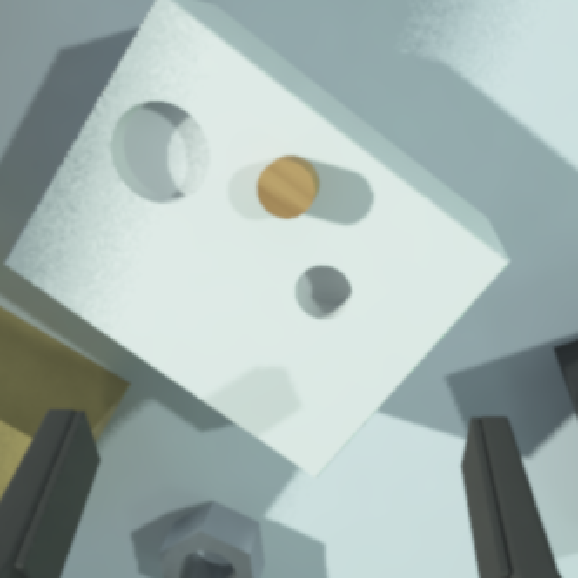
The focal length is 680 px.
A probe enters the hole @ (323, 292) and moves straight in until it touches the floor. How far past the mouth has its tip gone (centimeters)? About 1 cm.
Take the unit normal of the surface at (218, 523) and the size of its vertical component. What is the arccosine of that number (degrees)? About 90°.
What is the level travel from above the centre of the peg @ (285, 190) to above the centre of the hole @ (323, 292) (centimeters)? About 3 cm.
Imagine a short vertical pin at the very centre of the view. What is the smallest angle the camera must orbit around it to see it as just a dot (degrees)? About 21°.
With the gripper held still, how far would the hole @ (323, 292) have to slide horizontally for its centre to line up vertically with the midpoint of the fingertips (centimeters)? About 1 cm.
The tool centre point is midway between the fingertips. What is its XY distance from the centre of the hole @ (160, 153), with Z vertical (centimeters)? About 6 cm.
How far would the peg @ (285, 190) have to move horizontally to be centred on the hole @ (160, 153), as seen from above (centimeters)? About 3 cm.
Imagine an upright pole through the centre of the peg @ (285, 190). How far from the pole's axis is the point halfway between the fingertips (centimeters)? About 4 cm.
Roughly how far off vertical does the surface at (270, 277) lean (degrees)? About 90°.
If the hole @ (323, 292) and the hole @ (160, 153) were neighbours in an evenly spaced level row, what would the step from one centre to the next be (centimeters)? About 5 cm.
